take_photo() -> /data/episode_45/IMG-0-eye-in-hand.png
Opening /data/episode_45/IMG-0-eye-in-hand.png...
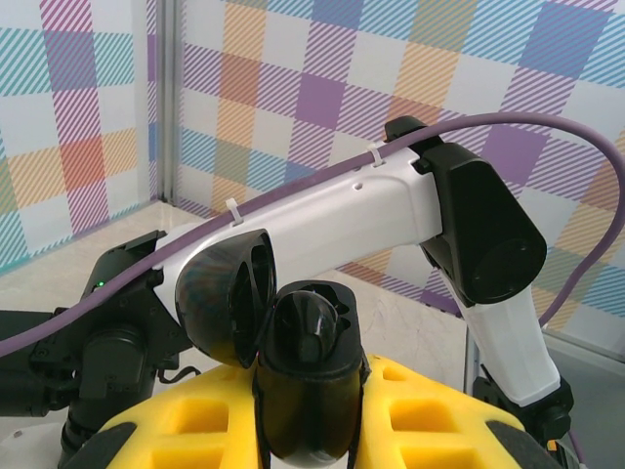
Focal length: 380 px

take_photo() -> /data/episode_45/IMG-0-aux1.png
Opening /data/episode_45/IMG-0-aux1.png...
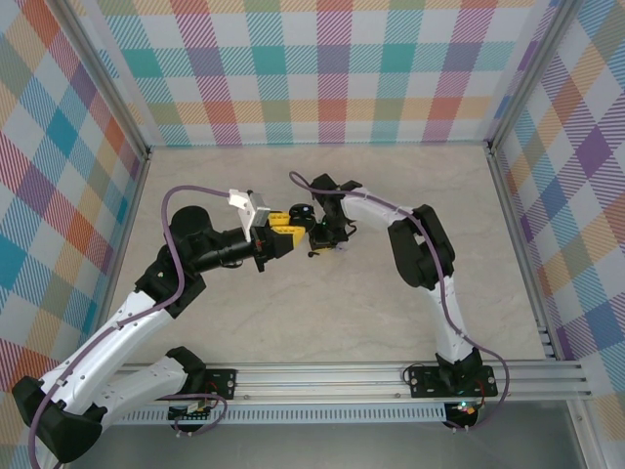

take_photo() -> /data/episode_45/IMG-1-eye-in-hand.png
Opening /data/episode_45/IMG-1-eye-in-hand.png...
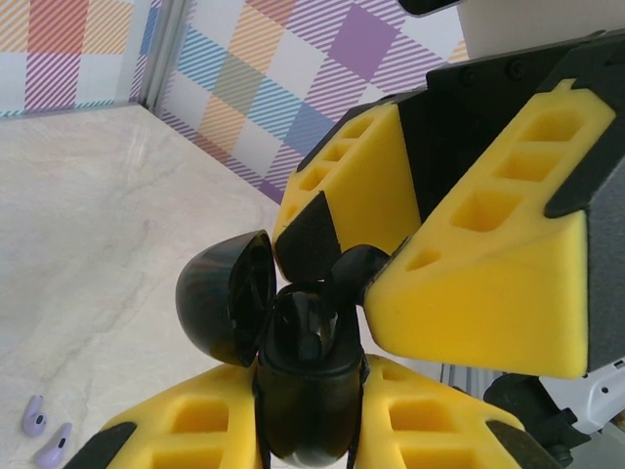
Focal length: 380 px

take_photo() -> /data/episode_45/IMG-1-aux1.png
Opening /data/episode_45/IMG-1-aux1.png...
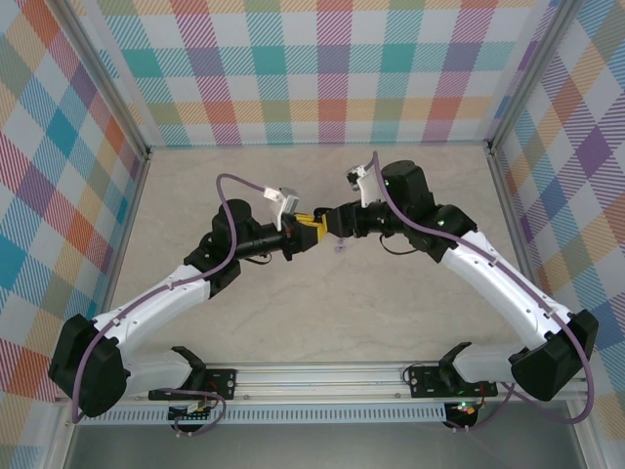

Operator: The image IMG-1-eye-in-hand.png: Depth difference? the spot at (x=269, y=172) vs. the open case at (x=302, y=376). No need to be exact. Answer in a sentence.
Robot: Relative to the camera, the spot at (x=269, y=172) is deeper than the open case at (x=302, y=376) by 0.72 m.
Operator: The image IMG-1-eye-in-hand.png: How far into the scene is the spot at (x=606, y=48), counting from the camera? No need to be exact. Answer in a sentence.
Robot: Relative to the camera, the spot at (x=606, y=48) sits at a depth of 0.08 m.
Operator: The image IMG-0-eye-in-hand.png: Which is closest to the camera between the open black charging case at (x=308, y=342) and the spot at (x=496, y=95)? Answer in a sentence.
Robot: Of the open black charging case at (x=308, y=342) and the spot at (x=496, y=95), nearest the camera position is the open black charging case at (x=308, y=342).
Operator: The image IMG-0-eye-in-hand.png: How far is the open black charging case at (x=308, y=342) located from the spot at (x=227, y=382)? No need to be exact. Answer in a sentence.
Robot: The Euclidean distance from the open black charging case at (x=308, y=342) to the spot at (x=227, y=382) measures 0.02 m.
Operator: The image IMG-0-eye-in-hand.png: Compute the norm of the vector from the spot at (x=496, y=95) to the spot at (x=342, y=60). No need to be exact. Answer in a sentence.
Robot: The distance from the spot at (x=496, y=95) to the spot at (x=342, y=60) is 0.27 m.
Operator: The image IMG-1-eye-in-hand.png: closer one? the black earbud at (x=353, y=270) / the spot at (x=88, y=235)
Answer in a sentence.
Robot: Between the black earbud at (x=353, y=270) and the spot at (x=88, y=235), the one that comes first in depth is the black earbud at (x=353, y=270).
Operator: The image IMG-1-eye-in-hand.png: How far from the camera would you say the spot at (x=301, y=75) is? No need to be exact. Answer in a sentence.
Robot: The distance from the camera to the spot at (x=301, y=75) comes out to 0.68 m.
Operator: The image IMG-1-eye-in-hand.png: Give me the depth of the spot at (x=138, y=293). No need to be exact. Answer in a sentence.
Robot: The camera sees the spot at (x=138, y=293) at a depth of 0.42 m.
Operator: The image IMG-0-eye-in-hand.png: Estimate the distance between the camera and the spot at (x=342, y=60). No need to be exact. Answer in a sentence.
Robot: The camera sees the spot at (x=342, y=60) at a depth of 0.69 m.
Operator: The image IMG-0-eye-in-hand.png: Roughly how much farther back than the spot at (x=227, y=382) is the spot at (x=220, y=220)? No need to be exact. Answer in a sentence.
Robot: From the camera, the spot at (x=220, y=220) is more distant than the spot at (x=227, y=382) by 0.17 m.
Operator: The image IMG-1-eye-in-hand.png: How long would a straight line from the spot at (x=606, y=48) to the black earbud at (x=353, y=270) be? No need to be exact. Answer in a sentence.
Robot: Taking depth into account, the spot at (x=606, y=48) and the black earbud at (x=353, y=270) are 0.07 m apart.
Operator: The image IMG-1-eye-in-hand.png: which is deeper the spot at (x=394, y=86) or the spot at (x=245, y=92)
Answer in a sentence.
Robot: Of the spot at (x=394, y=86) and the spot at (x=245, y=92), the one with the larger depth is the spot at (x=245, y=92).
